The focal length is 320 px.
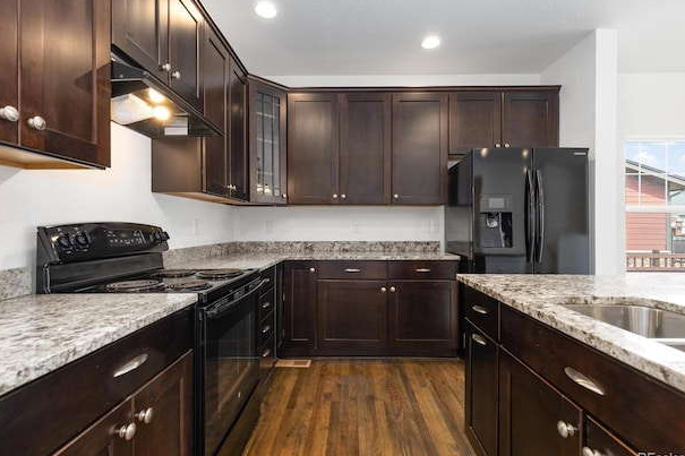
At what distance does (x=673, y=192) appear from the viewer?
10.9 feet

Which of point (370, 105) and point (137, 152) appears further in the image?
point (370, 105)

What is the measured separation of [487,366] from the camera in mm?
1387

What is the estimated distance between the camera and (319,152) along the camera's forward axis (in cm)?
310

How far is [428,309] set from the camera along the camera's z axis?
112 inches

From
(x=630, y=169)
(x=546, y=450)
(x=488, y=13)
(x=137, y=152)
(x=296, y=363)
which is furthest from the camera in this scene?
(x=630, y=169)

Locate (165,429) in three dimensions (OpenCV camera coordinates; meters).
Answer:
(-0.58, 0.66, 1.07)

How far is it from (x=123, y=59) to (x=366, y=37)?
197 centimetres

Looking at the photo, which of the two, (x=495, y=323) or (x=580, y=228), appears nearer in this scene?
(x=495, y=323)

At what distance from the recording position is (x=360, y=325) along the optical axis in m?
2.86

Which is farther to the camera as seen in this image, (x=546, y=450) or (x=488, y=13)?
(x=488, y=13)

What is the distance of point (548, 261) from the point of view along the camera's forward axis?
8.16ft

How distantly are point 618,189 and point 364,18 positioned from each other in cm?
306

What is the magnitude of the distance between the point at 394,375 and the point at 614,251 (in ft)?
6.64

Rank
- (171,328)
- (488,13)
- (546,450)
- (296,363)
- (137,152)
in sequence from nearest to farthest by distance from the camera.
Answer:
(546,450) → (171,328) → (137,152) → (488,13) → (296,363)

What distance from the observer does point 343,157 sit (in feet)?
10.2

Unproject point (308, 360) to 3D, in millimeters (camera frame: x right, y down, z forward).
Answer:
(-298, 1177, 2879)

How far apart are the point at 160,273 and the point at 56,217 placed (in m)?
0.56

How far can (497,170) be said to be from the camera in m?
2.50

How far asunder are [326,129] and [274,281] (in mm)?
1506

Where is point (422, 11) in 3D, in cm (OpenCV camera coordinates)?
(58, -157, 231)

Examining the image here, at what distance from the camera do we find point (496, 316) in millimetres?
1302

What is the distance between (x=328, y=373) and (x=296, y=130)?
2.20 meters
